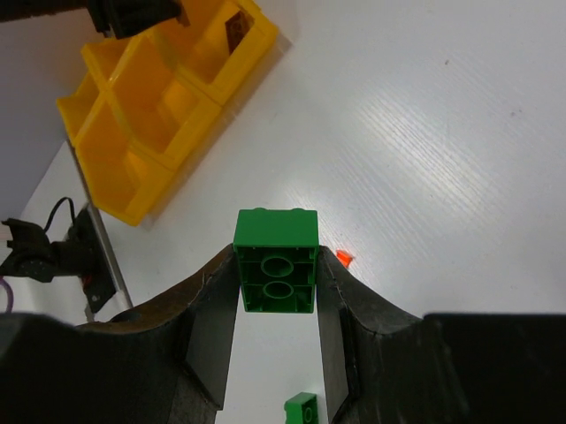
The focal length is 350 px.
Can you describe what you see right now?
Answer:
My black gripper fingers are holding a green block above a pale table, with another small green block and a small orange-red piece on the table and a yellow compartmented tray at the upper left.
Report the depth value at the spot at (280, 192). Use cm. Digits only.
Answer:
42.6
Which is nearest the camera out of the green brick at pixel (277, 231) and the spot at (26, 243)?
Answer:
green brick at pixel (277, 231)
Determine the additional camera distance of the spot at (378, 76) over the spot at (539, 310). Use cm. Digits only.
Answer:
10.0
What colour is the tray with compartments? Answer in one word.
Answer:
Yellow
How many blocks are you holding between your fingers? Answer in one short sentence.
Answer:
I'm holding one block.
